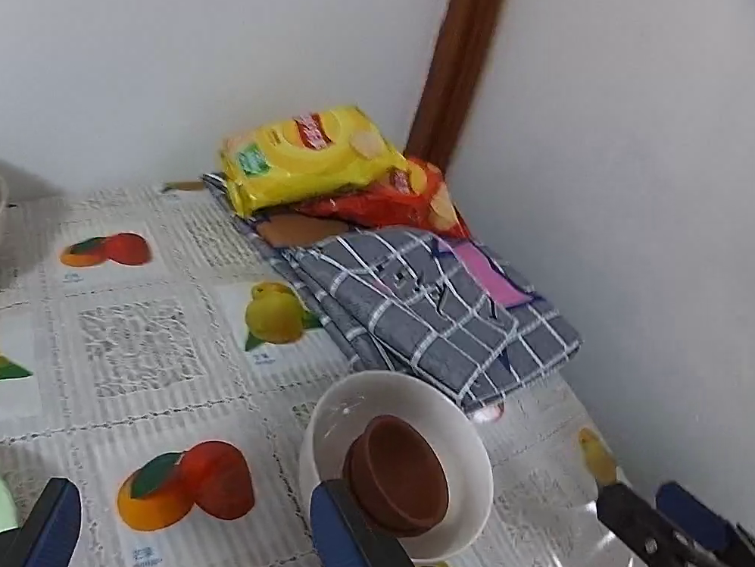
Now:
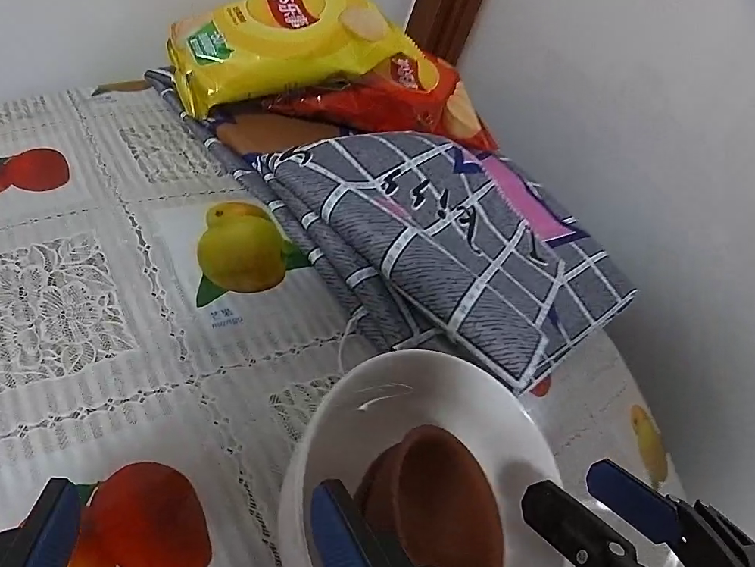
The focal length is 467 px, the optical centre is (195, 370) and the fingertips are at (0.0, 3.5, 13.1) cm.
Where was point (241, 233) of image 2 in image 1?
[274, 303]
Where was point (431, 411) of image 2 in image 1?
[394, 410]
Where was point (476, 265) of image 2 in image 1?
[441, 325]
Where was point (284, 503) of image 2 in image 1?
[301, 472]
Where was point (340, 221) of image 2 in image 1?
[342, 296]
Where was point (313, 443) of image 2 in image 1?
[315, 431]
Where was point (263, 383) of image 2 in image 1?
[289, 400]
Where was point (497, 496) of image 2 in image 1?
[444, 469]
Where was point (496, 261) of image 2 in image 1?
[459, 322]
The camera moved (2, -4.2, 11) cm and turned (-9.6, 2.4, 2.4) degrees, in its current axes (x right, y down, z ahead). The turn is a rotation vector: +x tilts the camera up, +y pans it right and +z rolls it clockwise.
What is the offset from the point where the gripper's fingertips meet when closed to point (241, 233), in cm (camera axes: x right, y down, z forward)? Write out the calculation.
In image 1: (274, 303)
Lens distortion: too large to triangulate
Depth: about 25.4 cm
Right of the camera: about 2.6 cm
Down from the camera: about -7.7 cm
Offset = (right, down, depth) - fingertips = (2.6, -7.7, 25.4) - (0.0, 3.5, 13.1) = (2.6, -11.2, 12.3) cm
Between the fingers? no
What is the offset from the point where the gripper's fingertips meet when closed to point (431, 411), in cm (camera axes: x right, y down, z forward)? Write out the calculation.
In image 1: (394, 410)
Lens distortion: significant, but it mostly cancels in the depth
Corrected for the turn = (394, 410) rotated by (9.6, -2.4, -2.4) degrees = (371, 324)
Disparity in y = 324 - 411 = -87 px
Pixels from centre = 324 - 370 = -46 px
Depth = (focal length * move down - pixels from centre * move ahead) / disparity = (467 * (-4.2) - (-46) * 11) / (-87) = (-1961.4 - (-506)) / (-87) = -1455.4 / (-87) = 16.7 cm
Right of the camera: about 9.3 cm
Down from the camera: about 1.6 cm
Offset = (right, down, depth) - fingertips = (9.3, 1.6, 16.7) - (0.0, 3.5, 13.1) = (9.3, -1.9, 3.6) cm
Between the fingers? no
